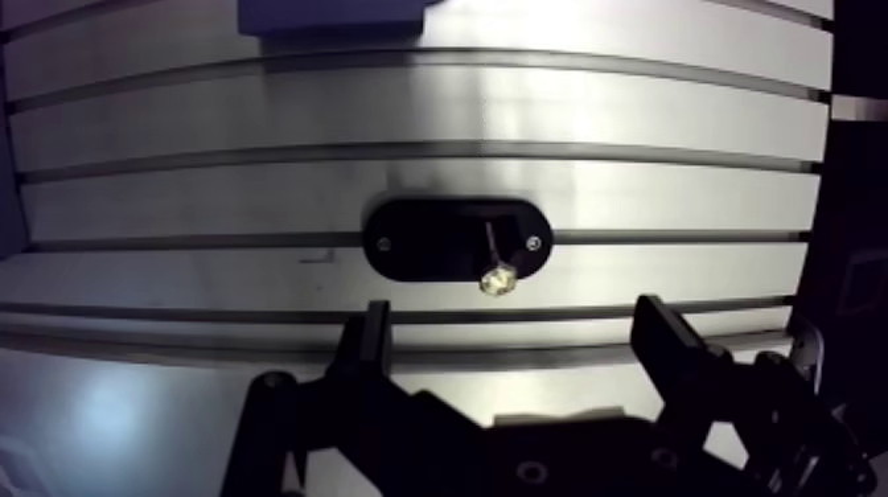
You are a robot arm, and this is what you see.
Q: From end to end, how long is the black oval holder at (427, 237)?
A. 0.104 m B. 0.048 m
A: A
